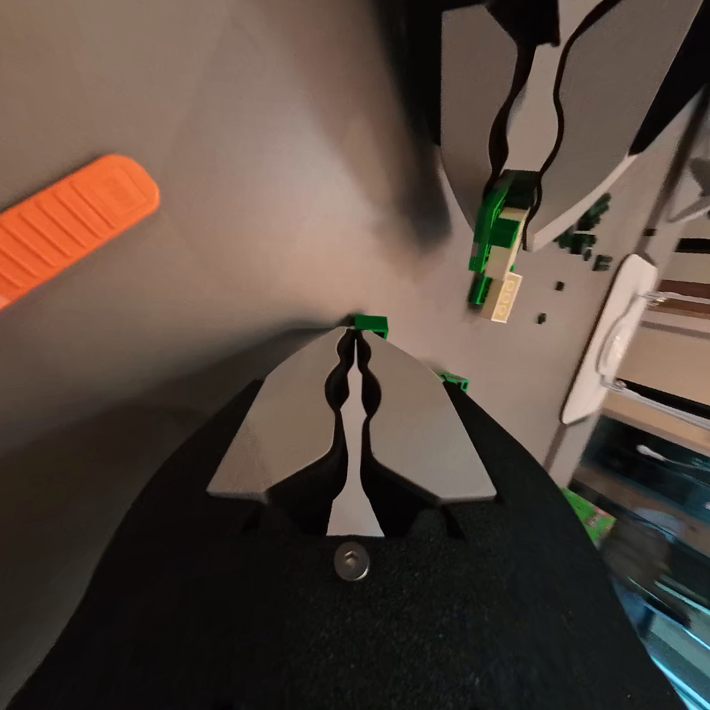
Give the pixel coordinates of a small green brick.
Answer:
(371, 325)

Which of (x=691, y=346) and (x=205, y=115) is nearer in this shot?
(x=205, y=115)

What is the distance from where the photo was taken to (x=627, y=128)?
0.094m

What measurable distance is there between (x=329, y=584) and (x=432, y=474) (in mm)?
31

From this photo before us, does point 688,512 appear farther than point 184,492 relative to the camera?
Yes

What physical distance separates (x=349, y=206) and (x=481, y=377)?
0.178 meters

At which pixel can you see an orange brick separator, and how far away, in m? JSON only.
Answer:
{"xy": [73, 222], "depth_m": 0.079}

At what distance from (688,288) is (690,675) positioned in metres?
5.654

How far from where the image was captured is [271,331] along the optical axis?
12.7cm

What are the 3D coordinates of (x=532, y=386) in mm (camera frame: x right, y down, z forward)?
(187, 34, 314)

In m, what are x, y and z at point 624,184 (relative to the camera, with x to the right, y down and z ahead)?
(0.255, -0.161, 0.282)

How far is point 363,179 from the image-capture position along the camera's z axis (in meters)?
0.129

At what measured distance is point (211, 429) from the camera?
7.8 centimetres

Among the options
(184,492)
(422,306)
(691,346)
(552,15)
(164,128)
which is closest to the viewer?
(184,492)

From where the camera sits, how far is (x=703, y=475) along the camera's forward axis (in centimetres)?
264.6

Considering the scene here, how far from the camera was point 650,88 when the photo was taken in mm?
86

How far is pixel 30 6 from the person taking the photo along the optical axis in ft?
0.223

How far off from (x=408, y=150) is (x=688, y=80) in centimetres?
8.9

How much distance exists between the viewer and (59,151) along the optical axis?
77 mm
